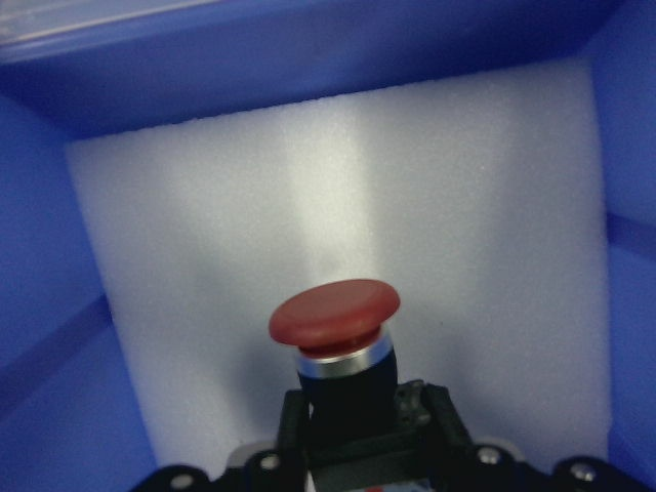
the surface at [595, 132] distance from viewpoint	155 millimeters
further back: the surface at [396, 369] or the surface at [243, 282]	the surface at [243, 282]
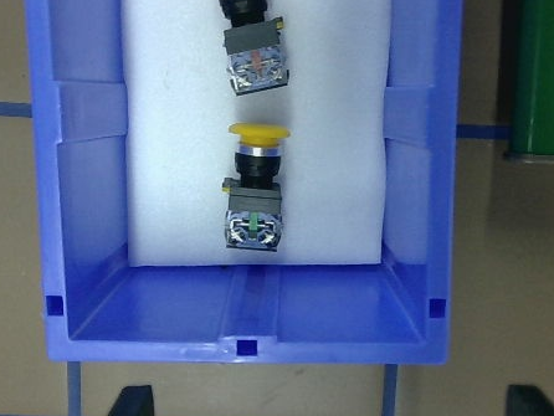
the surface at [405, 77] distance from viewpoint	323 millimeters
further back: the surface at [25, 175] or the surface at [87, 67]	the surface at [25, 175]
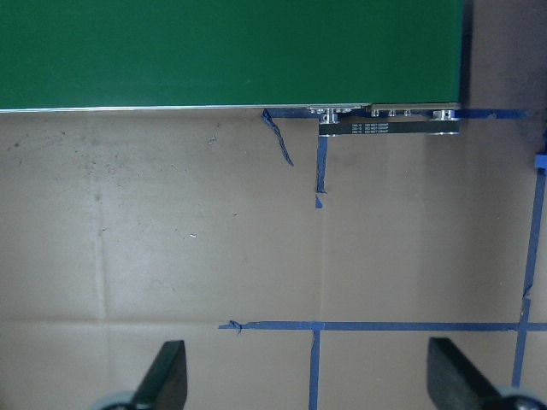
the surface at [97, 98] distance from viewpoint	352 millimeters
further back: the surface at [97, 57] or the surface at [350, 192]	the surface at [350, 192]
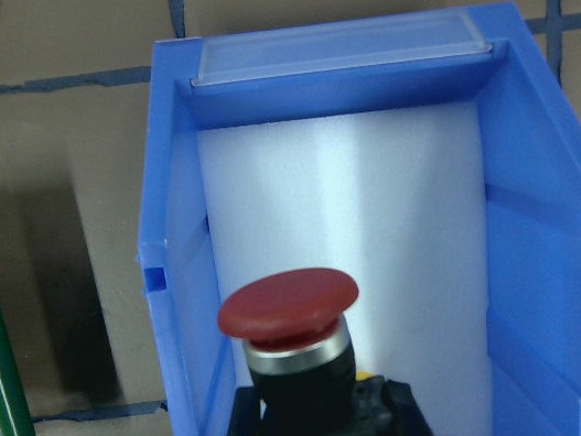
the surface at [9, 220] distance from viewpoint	351 millimeters
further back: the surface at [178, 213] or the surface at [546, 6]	the surface at [546, 6]
